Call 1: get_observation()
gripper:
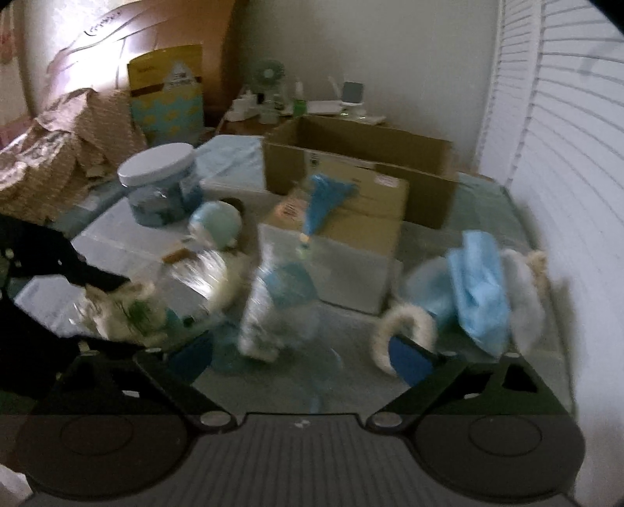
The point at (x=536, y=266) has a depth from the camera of 201 mm.
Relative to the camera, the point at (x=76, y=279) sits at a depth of 164 mm.
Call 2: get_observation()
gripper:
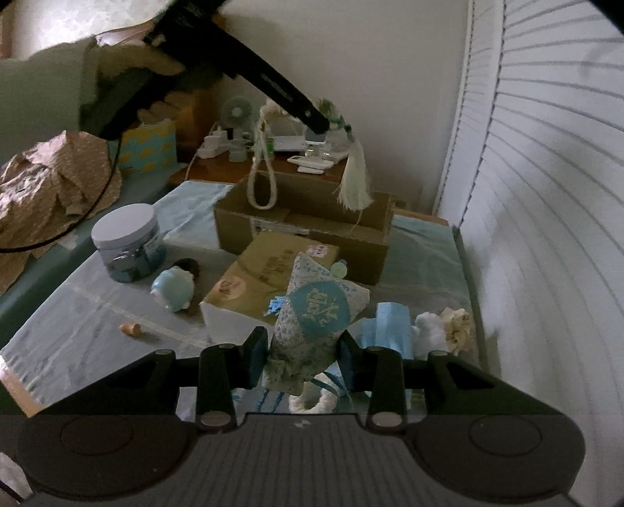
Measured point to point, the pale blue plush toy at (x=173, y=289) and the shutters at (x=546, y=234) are 379 mm apart.
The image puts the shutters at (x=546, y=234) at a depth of 199 mm.
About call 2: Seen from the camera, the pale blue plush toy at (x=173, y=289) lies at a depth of 288 mm.
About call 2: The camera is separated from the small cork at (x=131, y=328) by 270 mm.
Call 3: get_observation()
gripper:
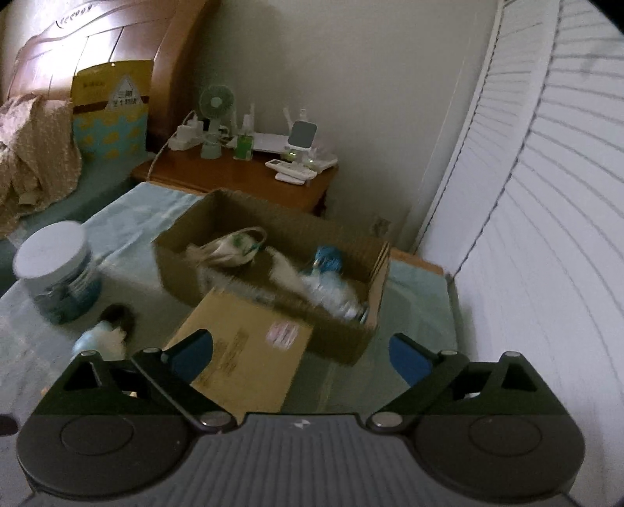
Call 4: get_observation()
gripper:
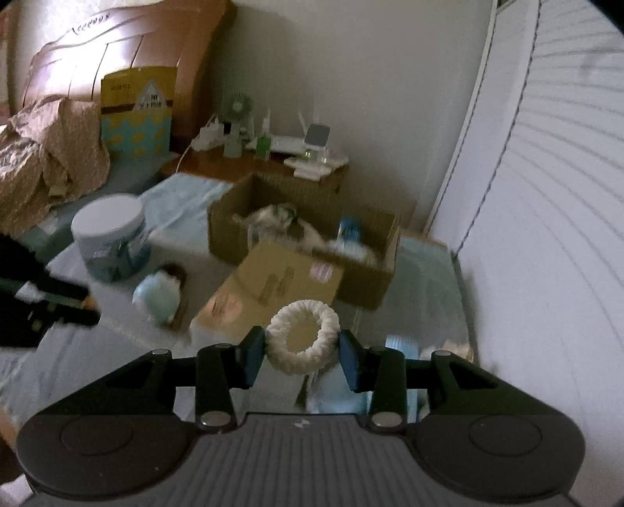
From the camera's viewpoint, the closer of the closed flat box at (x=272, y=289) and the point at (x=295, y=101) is the closed flat box at (x=272, y=289).
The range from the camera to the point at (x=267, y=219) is 352 mm.
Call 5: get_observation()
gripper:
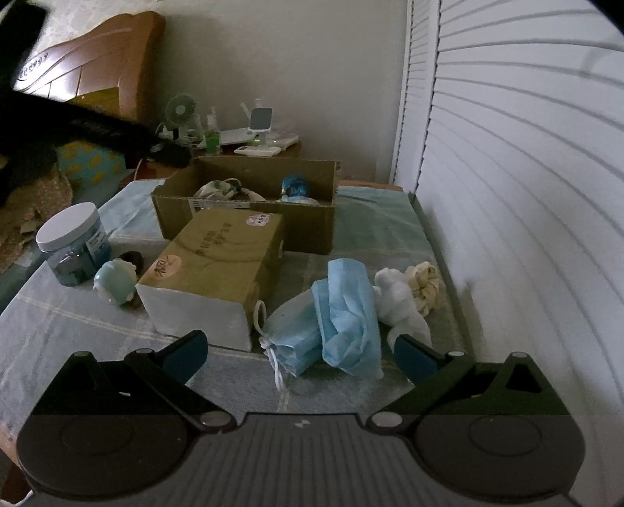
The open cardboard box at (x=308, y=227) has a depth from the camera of 310 mm.
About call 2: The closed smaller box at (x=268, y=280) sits 263 mm from the camera.
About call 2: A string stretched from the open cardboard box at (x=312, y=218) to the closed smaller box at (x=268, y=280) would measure 220 mm.
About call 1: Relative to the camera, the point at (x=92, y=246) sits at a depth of 288 mm.
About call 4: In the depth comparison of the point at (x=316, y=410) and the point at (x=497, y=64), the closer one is the point at (x=316, y=410).
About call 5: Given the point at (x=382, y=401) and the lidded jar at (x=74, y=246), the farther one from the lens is the lidded jar at (x=74, y=246).
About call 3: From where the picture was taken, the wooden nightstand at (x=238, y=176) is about 684 mm away.
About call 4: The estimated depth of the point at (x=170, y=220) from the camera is 418 mm.
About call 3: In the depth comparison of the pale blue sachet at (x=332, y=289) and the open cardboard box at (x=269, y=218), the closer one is the pale blue sachet.
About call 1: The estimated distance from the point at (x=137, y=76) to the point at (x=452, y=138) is 1045 mm.
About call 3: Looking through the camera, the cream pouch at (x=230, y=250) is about 290 mm away.
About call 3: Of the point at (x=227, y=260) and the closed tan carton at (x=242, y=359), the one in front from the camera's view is the closed tan carton at (x=242, y=359).
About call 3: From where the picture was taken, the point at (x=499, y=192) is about 340 mm away.
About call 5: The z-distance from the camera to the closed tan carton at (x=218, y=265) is 222 mm.
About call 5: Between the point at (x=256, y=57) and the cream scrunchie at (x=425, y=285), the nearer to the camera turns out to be the cream scrunchie at (x=425, y=285).
